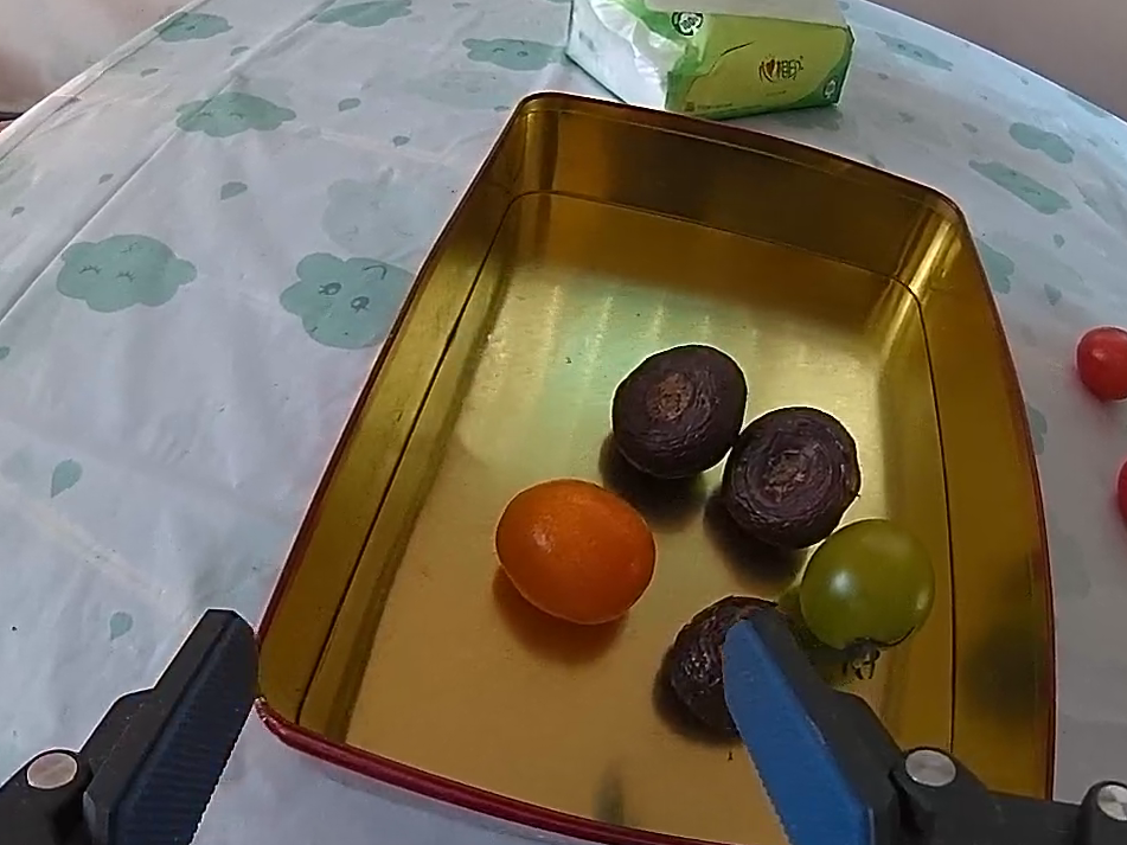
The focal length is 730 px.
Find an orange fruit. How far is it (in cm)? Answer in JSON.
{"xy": [576, 549], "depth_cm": 16.7}
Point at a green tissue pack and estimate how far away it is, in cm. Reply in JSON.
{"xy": [708, 24], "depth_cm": 29.8}
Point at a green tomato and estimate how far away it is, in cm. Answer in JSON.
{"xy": [865, 591], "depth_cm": 16.0}
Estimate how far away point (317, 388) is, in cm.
23.1
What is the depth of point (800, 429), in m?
0.190
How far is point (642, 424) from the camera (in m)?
0.199
